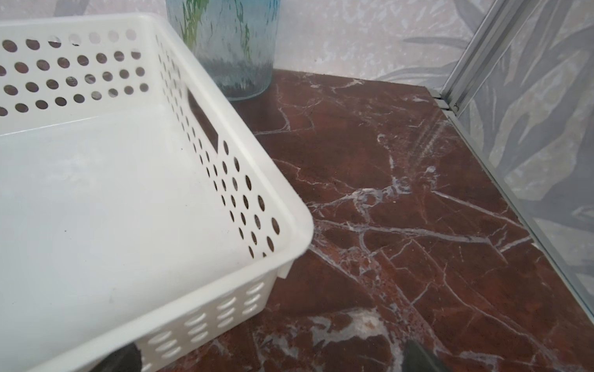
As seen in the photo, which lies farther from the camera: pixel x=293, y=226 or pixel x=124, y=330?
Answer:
Pixel x=293, y=226
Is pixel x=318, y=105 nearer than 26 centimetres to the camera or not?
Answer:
No
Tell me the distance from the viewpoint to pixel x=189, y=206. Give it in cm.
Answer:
20.5 centimetres
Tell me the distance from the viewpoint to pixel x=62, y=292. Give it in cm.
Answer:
14.5 centimetres
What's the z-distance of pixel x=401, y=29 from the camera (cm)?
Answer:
41.8 centimetres
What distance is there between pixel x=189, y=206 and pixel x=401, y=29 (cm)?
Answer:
39.1 centimetres
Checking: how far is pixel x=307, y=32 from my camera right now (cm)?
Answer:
40.3 centimetres
